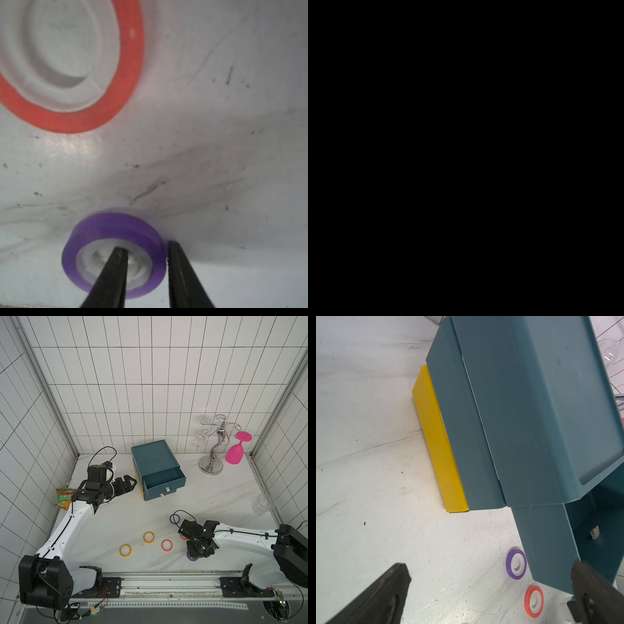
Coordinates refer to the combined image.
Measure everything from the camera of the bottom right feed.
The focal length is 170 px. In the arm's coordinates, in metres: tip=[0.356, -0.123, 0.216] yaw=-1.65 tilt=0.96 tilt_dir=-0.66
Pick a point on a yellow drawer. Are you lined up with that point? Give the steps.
Yellow drawer: at (440, 444)
Going straight down, the gripper lands at: (396, 542)
Offset right in the picture: about 0.027 m
Offset up in the picture: about 0.125 m
Picture right, in the arm's axes = (cos(yaw), sin(yaw)) = (cos(-1.65), sin(-1.65)) = (-0.079, -0.997)
Picture up, in the arm's axes = (-sin(yaw), cos(yaw)) = (0.997, -0.079)
Move = offset right * picture right + offset up * picture up = 0.027 * (-0.079, -0.997) + 0.125 * (0.997, -0.079) = (0.122, -0.037) m
Target = tip + move = (0.356, -0.123) + (0.122, -0.037) = (0.478, -0.160) m
Length of the move = sqrt(0.122^2 + (-0.037)^2) = 0.127 m
Lined up (within 0.02 m)? 0.127 >= 0.02, so no
